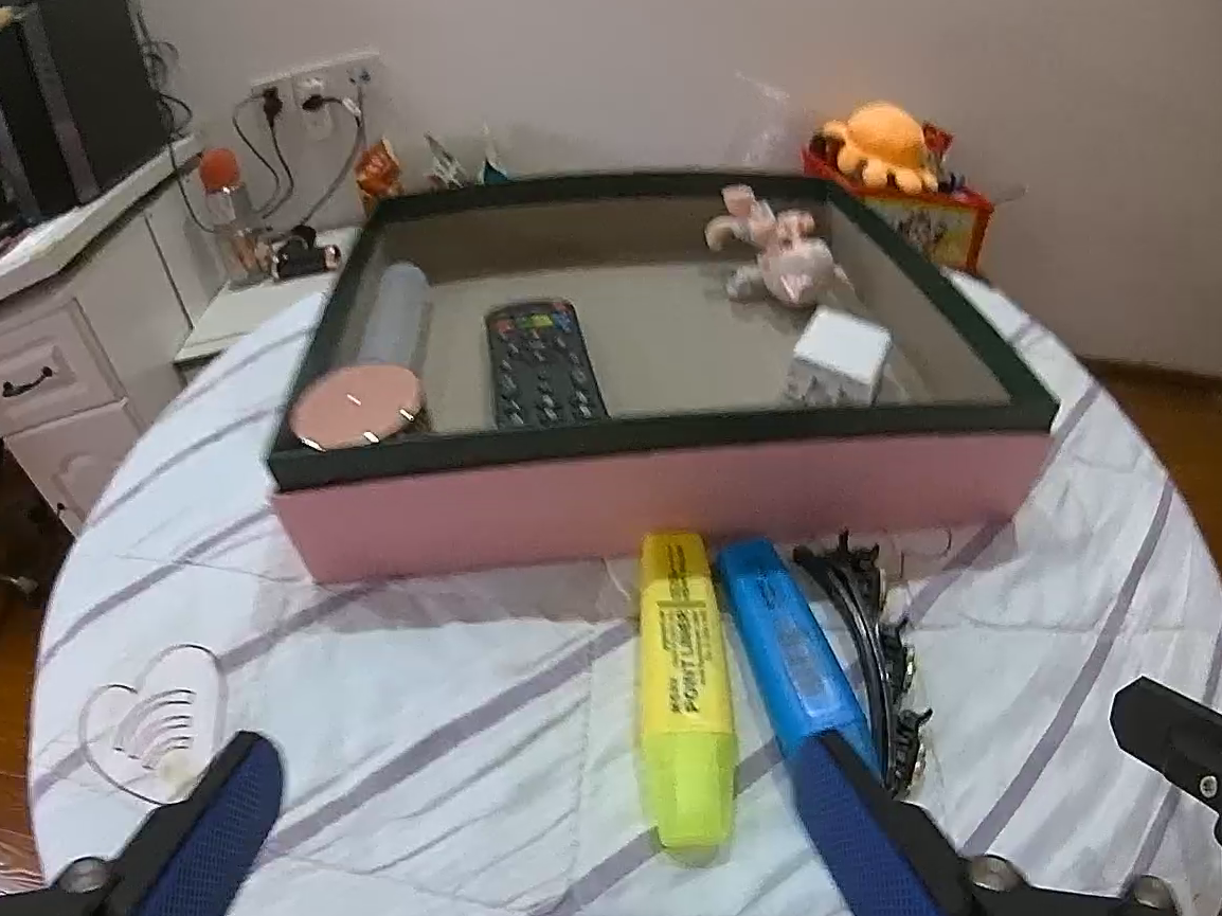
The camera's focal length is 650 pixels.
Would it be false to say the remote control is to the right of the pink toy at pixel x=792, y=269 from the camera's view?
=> yes
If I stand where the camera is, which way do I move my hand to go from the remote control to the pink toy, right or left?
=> right
